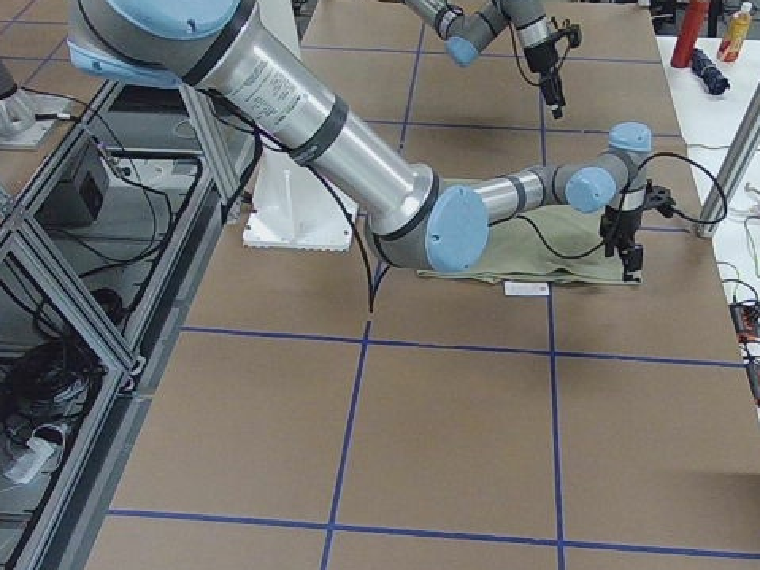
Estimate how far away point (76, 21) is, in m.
0.62
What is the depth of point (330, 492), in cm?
105.7
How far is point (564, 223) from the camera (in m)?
1.46
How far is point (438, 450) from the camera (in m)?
1.10
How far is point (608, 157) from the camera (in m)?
1.05
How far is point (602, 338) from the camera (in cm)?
126.0
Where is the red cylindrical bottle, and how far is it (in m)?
(690, 29), 1.971 m
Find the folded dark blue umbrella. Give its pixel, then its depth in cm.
(702, 64), 203.6 cm
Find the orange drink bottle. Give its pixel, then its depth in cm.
(736, 32), 204.0 cm
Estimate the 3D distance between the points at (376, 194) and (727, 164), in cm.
91.4
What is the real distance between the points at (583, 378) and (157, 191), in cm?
224.2
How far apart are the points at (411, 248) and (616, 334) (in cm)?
63.8
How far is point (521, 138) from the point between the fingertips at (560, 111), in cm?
22.7
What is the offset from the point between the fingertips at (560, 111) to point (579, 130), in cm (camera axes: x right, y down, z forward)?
10.1, -4.3, 22.8
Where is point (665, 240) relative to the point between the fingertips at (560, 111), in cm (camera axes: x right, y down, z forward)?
25.1, 32.6, -2.7
